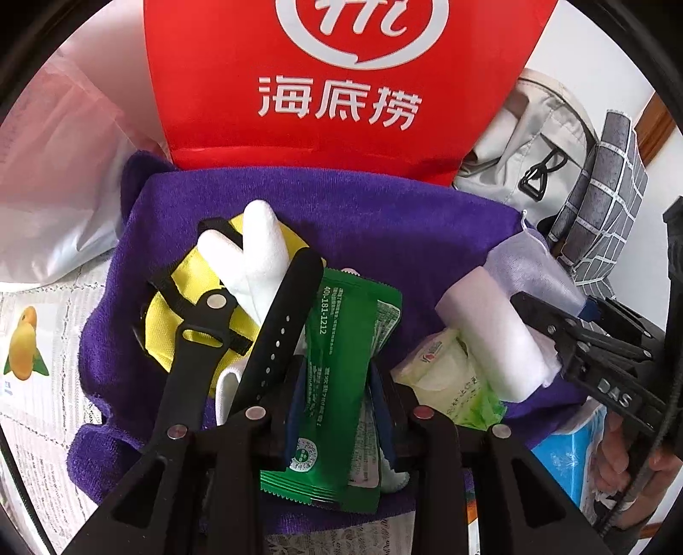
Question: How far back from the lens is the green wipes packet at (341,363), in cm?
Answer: 11.5

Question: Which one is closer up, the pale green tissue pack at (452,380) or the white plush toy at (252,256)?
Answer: white plush toy

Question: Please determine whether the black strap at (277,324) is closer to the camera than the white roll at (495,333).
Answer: yes

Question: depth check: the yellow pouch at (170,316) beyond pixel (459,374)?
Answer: no

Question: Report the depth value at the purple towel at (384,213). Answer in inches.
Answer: 7.3

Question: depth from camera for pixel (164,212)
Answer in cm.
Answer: 13.5

